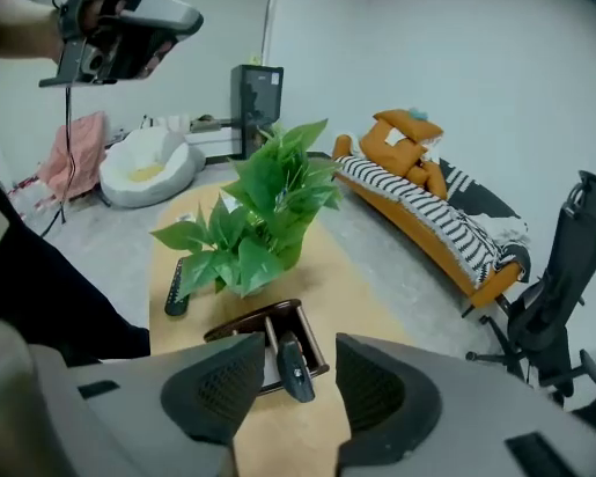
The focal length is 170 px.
What's the extra depth of pixel 424,312 beyond pixel 238,303? Round it.
It's 0.5 meters deeper.
Give me the range from the camera to the dark wooden holder at pixel 271,340. Round it.
Roughly 0.2 meters from the viewpoint.
If I'm looking through this camera, how far away is pixel 344,119? Round it.
Estimated at 2.1 meters.
Tell me the distance from the viewpoint to pixel 387,167. Round it.
Pixel 387,167 sits about 1.4 meters away.
Estimate the distance between the camera and pixel 362,120. Round it.
Around 1.9 meters.
Is the separation between pixel 229,114 and the camera under 0.8 meters? Answer yes or no.
no
Find the distance between pixel 354,152 and the dark wooden holder at pixel 271,340. Round it.
Close to 1.7 meters.
What's the range from the camera to pixel 354,152? Round it.
Looks like 1.5 meters.
